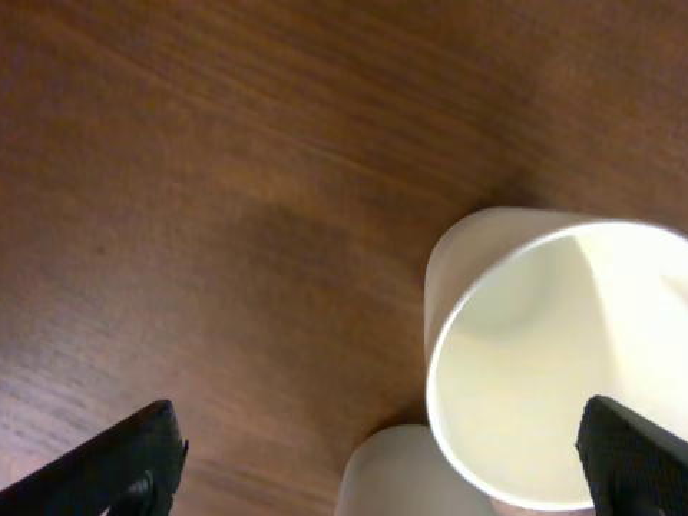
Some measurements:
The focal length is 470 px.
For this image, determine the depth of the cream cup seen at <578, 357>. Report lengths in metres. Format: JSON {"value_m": 0.155}
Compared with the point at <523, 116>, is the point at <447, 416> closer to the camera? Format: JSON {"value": true}
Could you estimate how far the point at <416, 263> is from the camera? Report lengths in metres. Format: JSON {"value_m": 0.186}
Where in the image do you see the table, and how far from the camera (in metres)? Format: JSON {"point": [141, 171], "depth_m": 0.183}
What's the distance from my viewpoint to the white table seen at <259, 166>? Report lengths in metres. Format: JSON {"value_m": null}
